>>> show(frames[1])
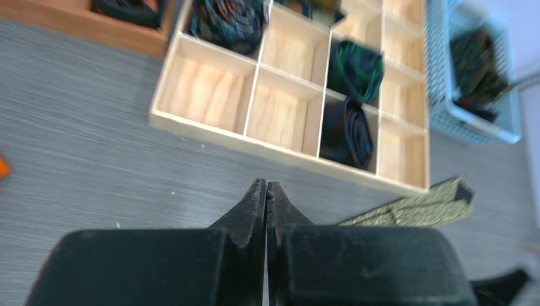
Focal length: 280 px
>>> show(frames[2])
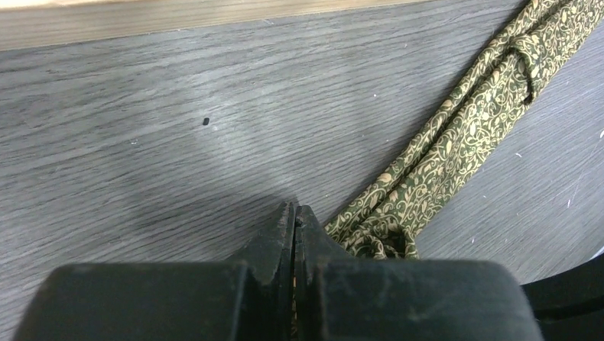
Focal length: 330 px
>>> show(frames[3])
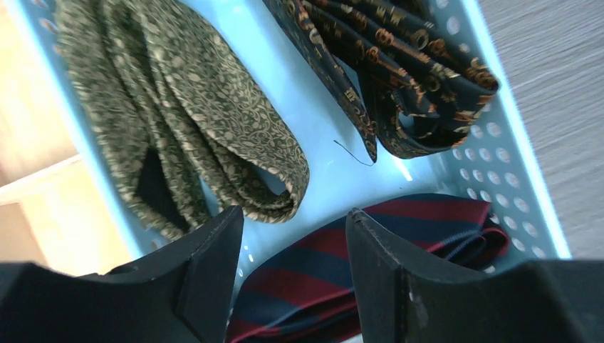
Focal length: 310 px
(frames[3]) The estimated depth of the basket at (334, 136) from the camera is 23.3 centimeters.
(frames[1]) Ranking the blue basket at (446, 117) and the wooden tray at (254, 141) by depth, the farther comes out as the blue basket.
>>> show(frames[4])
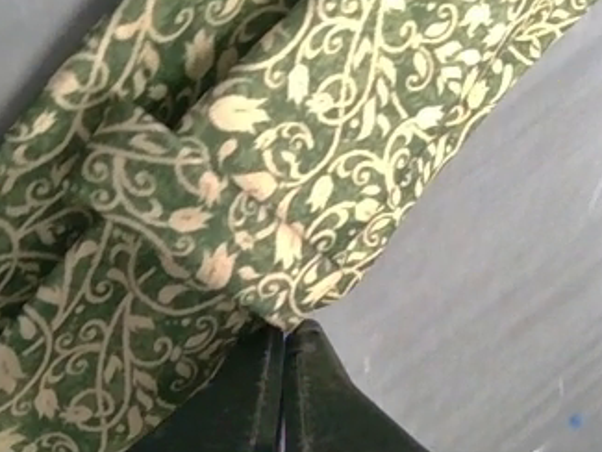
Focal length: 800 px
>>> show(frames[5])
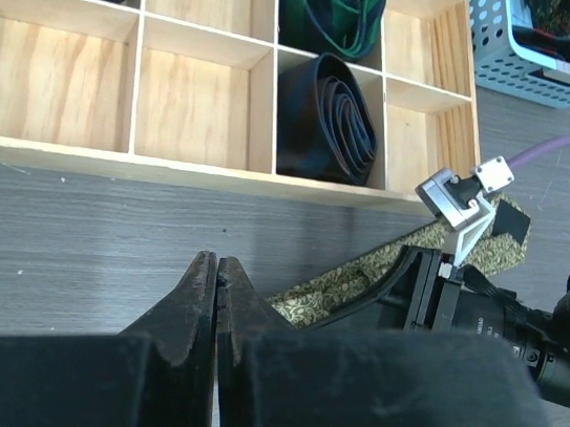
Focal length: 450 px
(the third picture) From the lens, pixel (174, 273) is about 7.0 centimeters away.
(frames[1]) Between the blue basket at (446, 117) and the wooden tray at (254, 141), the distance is 38.8 centimeters.
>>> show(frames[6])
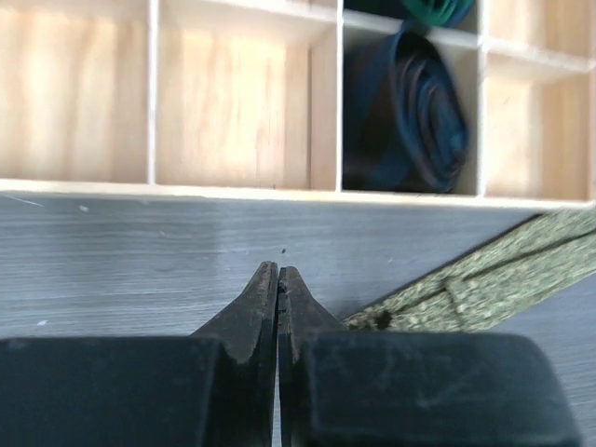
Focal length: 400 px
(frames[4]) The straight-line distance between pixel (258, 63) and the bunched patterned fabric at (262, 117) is 0.7 centimeters.
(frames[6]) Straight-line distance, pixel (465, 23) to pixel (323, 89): 11.5 centimeters.
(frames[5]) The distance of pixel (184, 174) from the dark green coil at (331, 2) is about 18.8 centimeters.
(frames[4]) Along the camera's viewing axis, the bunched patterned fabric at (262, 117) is 10.7 centimeters out.
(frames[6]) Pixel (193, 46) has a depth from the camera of 26.1 centimeters.
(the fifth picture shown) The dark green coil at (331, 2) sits 37.5 centimeters from the camera.
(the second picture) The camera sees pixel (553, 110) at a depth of 27.0 centimeters.
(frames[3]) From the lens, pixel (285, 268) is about 21.0 centimeters away.
